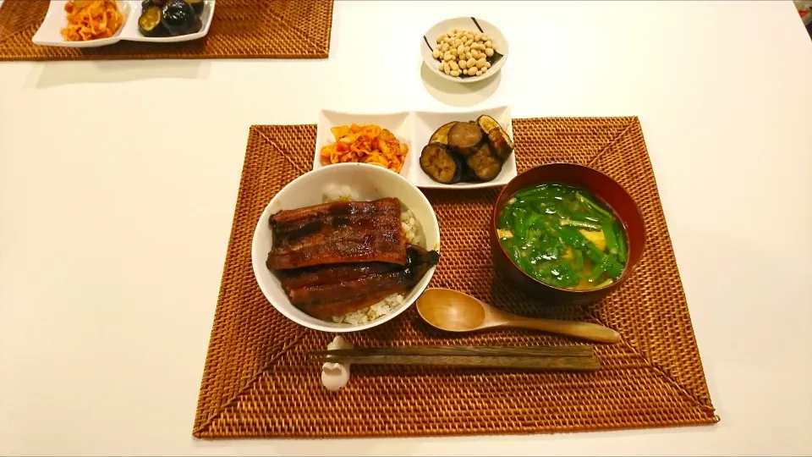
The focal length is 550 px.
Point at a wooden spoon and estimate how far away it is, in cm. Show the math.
Location: (488, 317)
Edge pixels: (417, 304), (618, 336)
Span in pixels = sqrt((618 - 417)^2 + (336 - 304)^2) = 204 px
Real span: about 16.2 cm
Distance = focal length * real span / span in pixels = 550 * 16.2 / 204 = 43.7 cm
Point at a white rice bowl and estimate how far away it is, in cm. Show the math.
Location: (348, 190)
Edge pixels: (265, 295), (415, 187)
Span in pixels = sqrt((415 - 265)^2 + (295 - 187)^2) = 185 px
Real span: about 14.7 cm
Distance = focal length * real span / span in pixels = 550 * 14.7 / 185 = 43.7 cm
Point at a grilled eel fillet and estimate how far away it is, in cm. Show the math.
Location: (356, 283)
Edge pixels: (290, 300), (436, 263)
Span in pixels = sqrt((436 - 290)^2 + (300 - 263)^2) = 151 px
Real span: about 10.9 cm
Distance = focal length * real span / span in pixels = 550 * 10.9 / 151 = 39.7 cm
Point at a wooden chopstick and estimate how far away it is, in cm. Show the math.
Location: (469, 356)
Edge pixels: (307, 354), (599, 361)
Span in pixels = sqrt((599 - 307)^2 + (361 - 354)^2) = 292 px
Real span: about 22.2 cm
Distance = focal length * real span / span in pixels = 550 * 22.2 / 292 = 41.8 cm
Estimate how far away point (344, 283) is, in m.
0.401
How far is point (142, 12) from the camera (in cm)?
62.5
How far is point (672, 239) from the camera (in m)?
0.503
